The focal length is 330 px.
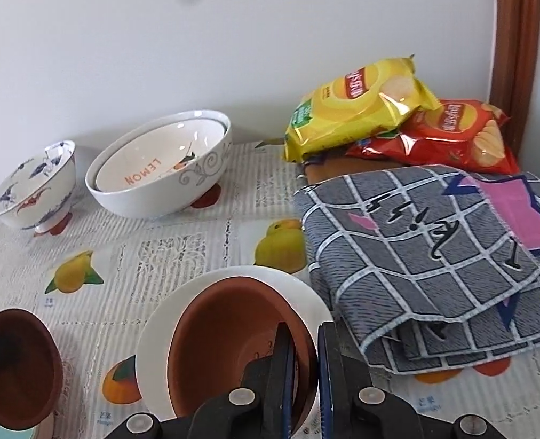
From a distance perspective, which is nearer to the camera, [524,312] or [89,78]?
[524,312]

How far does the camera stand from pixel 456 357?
186mm

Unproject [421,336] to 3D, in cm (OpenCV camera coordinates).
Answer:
(10.0, 7.7, 19.3)

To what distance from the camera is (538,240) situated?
0.215 meters

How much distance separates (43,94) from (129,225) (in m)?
0.312

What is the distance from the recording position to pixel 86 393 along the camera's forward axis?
22.4 cm

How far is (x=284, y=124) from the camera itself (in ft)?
1.639

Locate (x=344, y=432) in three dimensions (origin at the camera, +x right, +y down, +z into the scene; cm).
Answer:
(1.6, 4.9, 6.3)

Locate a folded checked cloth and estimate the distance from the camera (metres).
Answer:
(455,253), 0.234 metres

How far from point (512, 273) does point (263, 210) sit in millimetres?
256

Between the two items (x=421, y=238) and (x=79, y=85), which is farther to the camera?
(x=79, y=85)

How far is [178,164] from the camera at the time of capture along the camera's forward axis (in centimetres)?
45.1

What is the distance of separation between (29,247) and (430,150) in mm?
566

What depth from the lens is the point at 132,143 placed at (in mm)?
448

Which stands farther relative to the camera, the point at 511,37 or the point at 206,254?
the point at 511,37

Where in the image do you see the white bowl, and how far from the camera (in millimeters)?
[156,366], 182 millimeters

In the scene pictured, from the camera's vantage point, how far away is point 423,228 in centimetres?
25.3

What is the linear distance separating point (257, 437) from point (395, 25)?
509 mm

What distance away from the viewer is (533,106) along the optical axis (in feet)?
1.253
